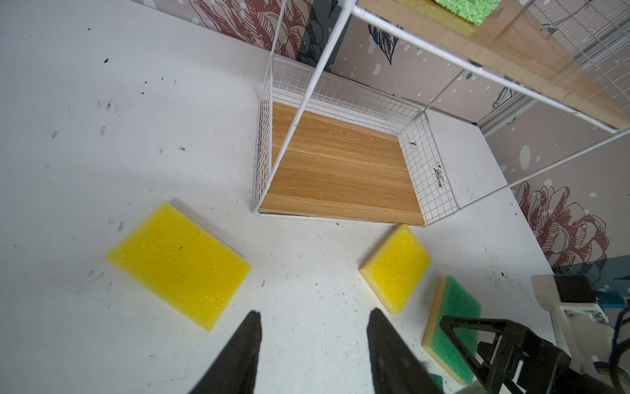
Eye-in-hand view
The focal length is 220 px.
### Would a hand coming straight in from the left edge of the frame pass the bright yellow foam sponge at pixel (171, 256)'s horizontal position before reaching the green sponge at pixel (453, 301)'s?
Yes

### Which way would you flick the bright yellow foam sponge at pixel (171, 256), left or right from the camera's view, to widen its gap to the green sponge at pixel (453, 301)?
Left

